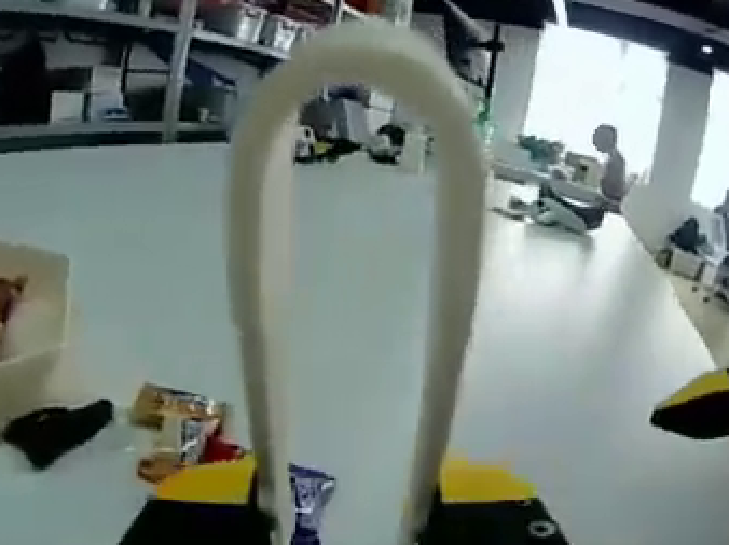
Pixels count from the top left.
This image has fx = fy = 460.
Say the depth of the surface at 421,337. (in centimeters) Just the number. 32.1
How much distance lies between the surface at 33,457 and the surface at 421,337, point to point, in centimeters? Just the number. 25.5
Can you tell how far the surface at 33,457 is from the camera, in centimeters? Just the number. 12.9
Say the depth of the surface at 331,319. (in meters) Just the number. 0.318
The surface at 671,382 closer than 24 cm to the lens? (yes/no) No.
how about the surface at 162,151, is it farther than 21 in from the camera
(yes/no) Yes.
